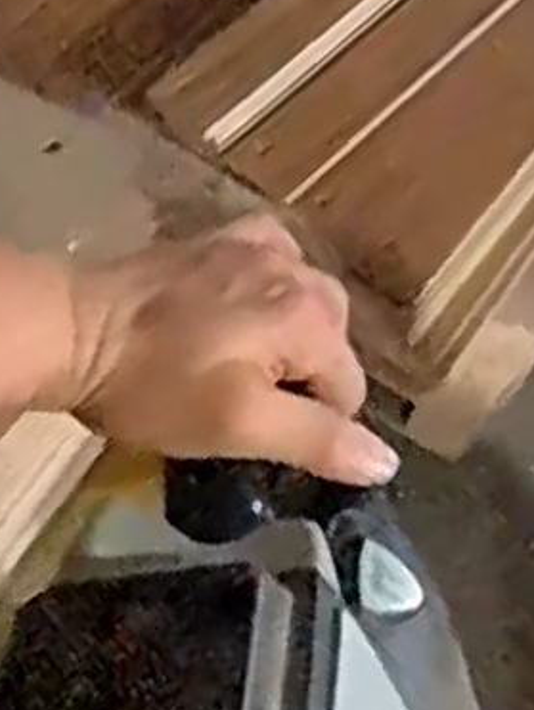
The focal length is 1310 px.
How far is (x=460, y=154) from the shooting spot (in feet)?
4.65

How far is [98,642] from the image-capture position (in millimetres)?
322

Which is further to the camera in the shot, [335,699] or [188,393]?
[188,393]

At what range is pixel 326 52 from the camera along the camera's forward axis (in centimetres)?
138.3

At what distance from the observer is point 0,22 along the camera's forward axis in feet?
4.81

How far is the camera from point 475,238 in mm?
1413

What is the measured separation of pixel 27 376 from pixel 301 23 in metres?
1.05

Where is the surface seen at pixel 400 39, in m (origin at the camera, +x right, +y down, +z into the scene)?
(0.141, -0.337, 1.423)

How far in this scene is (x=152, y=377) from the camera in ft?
1.24

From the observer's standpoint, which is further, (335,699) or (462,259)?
(462,259)

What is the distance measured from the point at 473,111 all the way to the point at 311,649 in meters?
1.18

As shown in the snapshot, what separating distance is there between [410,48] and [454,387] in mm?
365

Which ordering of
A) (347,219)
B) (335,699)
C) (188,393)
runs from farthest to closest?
(347,219) > (188,393) > (335,699)

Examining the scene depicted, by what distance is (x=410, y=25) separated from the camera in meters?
1.43

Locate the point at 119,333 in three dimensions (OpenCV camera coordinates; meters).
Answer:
(-0.044, -0.006, 0.388)

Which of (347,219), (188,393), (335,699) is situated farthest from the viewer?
(347,219)

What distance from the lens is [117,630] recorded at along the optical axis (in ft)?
1.06

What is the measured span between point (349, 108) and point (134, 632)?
1.13 m

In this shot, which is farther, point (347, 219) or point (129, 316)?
point (347, 219)

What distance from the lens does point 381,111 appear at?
140.9 centimetres

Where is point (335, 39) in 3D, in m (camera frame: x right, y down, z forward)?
(0.070, -0.329, 1.384)

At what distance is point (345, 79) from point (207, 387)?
41.77 inches

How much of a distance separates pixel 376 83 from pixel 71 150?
1.729ft
